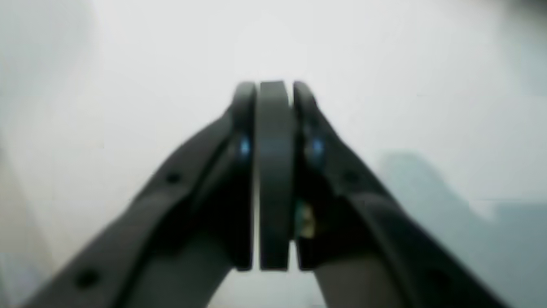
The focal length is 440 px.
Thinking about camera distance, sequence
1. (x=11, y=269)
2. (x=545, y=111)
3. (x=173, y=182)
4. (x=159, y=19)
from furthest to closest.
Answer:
1. (x=11, y=269)
2. (x=159, y=19)
3. (x=545, y=111)
4. (x=173, y=182)

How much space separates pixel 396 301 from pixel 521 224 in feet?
0.538

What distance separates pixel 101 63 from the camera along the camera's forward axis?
0.301m

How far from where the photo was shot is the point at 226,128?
0.098 metres

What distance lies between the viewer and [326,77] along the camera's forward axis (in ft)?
0.733

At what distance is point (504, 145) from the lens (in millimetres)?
192

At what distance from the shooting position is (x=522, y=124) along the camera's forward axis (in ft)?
0.611

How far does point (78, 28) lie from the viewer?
30.3cm

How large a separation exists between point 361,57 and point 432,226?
89mm

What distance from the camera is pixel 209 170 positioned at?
88 millimetres

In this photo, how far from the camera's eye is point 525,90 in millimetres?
182

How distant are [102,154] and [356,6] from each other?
21.5cm

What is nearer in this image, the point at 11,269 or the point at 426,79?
the point at 426,79

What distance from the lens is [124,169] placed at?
0.317 metres

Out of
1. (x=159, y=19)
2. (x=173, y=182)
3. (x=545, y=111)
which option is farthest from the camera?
(x=159, y=19)

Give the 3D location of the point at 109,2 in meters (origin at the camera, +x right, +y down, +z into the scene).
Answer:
(-0.107, -0.099, 0.282)

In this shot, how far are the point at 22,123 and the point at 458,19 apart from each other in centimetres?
34.2

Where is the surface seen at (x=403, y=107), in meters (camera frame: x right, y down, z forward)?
(0.061, -0.022, 0.208)

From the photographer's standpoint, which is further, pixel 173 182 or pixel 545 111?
pixel 545 111

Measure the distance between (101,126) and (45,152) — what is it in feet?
0.256

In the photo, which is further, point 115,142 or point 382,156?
point 115,142

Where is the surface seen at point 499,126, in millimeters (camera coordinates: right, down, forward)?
(97, -12, 191)

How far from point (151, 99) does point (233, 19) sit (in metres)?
0.083
